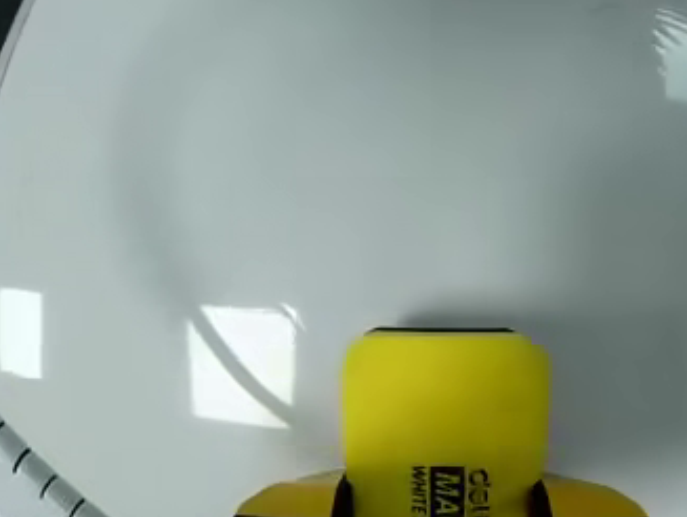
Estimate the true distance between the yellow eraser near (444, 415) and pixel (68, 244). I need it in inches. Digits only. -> 6.9
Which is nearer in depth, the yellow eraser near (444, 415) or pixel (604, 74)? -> yellow eraser near (444, 415)
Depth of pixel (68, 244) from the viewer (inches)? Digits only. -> 6.9
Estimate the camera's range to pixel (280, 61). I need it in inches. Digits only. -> 6.4
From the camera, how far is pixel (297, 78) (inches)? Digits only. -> 6.3
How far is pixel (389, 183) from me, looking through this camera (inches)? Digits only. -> 5.8
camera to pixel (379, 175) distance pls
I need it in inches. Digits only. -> 5.9
